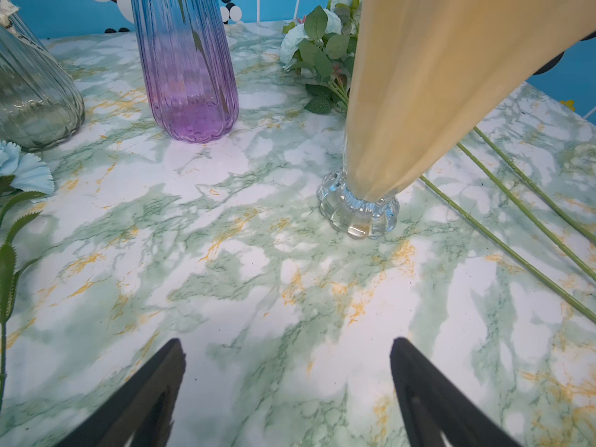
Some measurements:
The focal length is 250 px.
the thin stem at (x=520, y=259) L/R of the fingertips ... right
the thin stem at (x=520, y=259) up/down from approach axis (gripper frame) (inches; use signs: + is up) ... -3.1
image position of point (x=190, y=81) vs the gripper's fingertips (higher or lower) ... higher
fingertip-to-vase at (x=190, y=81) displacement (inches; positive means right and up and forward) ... -3.9, +3.2, +9.3
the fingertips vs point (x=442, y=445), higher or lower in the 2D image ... higher
